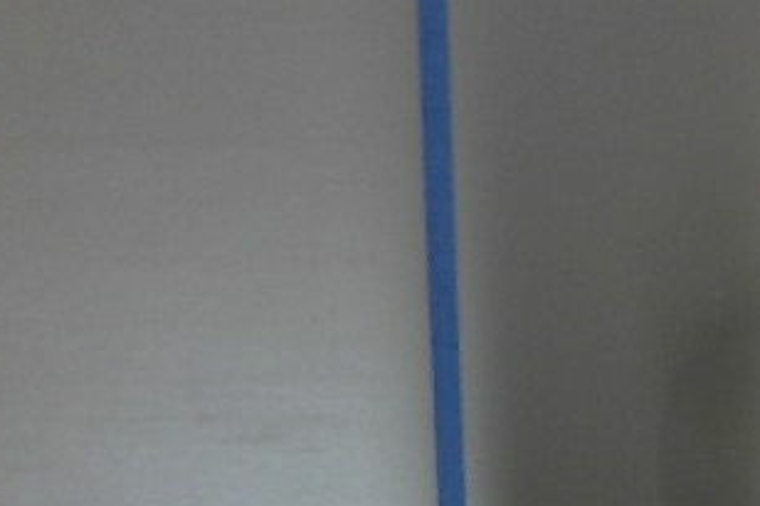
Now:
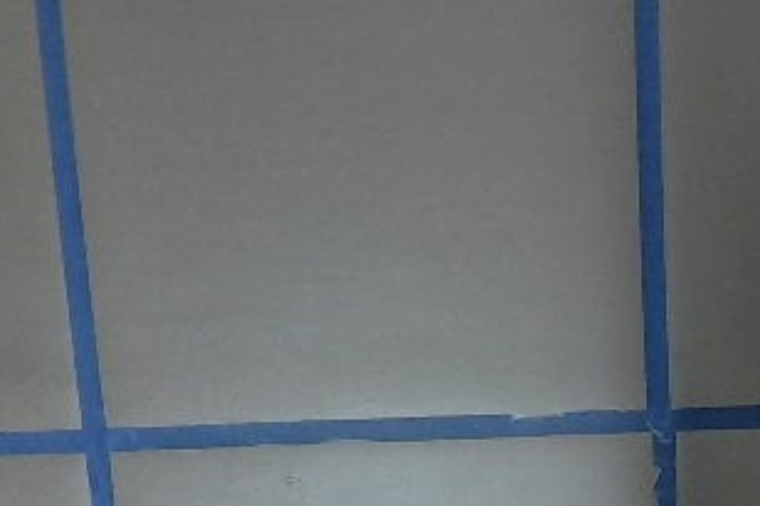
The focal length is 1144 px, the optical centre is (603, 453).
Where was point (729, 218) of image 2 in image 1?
[542, 404]
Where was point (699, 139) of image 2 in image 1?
[507, 311]
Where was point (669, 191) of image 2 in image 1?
[471, 371]
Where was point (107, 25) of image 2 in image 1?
out of view
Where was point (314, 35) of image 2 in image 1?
[35, 174]
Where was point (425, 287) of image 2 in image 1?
[176, 476]
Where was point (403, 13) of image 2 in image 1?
[145, 151]
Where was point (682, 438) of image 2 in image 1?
out of view
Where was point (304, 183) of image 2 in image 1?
[25, 351]
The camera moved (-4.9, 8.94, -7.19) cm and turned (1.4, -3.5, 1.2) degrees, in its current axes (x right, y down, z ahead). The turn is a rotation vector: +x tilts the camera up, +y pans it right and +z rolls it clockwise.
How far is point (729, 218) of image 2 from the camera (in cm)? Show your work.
Match in image 1: (542, 404)
Lens distortion: small
Corrected for the turn = (542, 404) rotated by (-1.4, 3.5, -1.2) degrees = (611, 433)
Shift in y = 433 - 218 = 215 px
Pixels from centre = 433 - 453 = -20 px
Depth = (focal length · move down - pixels from centre · move ahead) / shift = (1144 · 8.94 - (-20) · (-7.19)) / 215 = (10227.36 - 143.8) / 215 = 10083.56 / 215 = 46.9 cm
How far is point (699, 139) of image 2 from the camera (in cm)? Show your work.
Match in image 1: (507, 311)
Lens distortion: small
Corrected for the turn = (507, 311) rotated by (-1.4, 3.5, -1.2) degrees = (575, 341)
Shift in y = 341 - 139 = 202 px
Pixels from centre = 341 - 453 = -112 px
Depth = (focal length · move down - pixels from centre · move ahead) / shift = (1144 · 8.94 - (-112) · (-7.19)) / 202 = (10227.36 - 805.28) / 202 = 9422.08 / 202 = 46.6 cm
